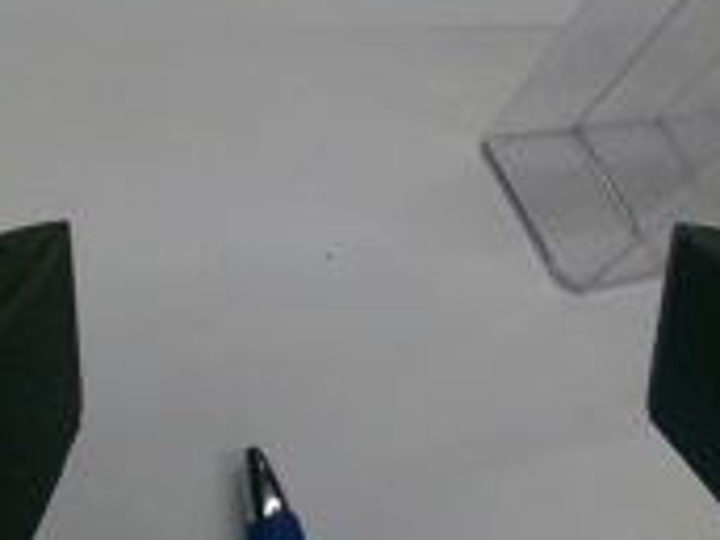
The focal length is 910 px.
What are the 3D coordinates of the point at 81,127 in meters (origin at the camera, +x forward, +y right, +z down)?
(0.232, -0.073, -0.037)

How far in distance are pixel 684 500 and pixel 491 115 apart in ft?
0.432

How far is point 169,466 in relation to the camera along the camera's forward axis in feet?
0.633

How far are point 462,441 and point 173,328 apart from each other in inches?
2.99

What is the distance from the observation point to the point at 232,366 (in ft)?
0.696

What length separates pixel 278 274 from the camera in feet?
0.759

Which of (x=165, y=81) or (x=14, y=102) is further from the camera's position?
(x=165, y=81)

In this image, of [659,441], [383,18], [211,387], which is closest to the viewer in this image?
[211,387]

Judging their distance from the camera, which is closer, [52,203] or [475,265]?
[52,203]

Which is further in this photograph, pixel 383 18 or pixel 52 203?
pixel 383 18

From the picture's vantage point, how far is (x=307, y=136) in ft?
0.863

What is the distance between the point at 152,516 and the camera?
0.610 feet

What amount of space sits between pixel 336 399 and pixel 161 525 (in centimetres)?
5.3

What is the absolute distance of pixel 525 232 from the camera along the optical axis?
0.277m

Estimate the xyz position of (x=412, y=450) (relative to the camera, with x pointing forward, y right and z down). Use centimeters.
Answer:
(21.9, 1.2, 4.3)

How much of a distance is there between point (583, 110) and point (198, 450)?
0.467ft

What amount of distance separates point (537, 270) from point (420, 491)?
8.5cm

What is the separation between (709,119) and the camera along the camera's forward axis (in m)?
0.228

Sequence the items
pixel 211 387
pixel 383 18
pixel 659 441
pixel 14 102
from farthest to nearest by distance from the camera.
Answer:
1. pixel 383 18
2. pixel 659 441
3. pixel 14 102
4. pixel 211 387

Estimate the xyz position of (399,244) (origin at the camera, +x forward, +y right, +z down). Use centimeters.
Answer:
(25.4, 1.0, -0.7)

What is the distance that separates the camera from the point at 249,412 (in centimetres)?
20.7

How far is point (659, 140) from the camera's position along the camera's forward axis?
0.241 metres

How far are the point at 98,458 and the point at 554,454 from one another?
11.5 centimetres
